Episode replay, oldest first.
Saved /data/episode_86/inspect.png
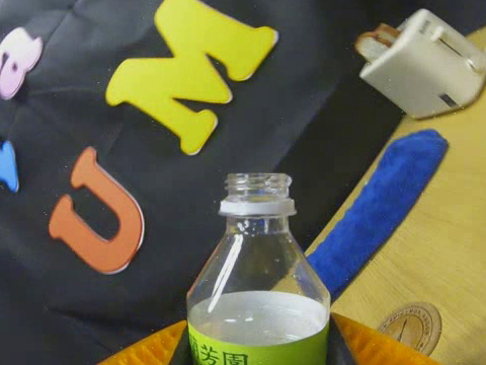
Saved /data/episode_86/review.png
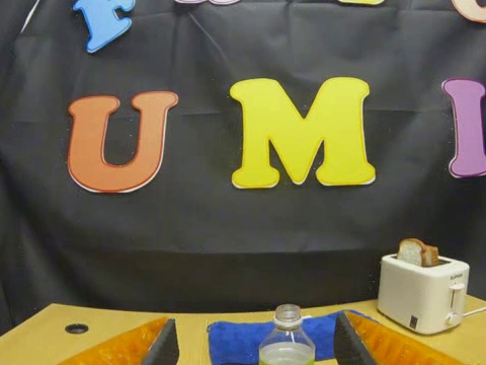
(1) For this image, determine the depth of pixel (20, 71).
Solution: 726 mm
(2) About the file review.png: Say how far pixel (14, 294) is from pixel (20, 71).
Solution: 716 mm
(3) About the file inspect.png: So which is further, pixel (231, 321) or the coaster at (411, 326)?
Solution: the coaster at (411, 326)
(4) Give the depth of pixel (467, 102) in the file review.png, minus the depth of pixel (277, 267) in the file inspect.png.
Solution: 545 mm
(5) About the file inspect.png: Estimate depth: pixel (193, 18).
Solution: 592 mm
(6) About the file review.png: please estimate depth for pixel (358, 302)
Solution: 693 mm
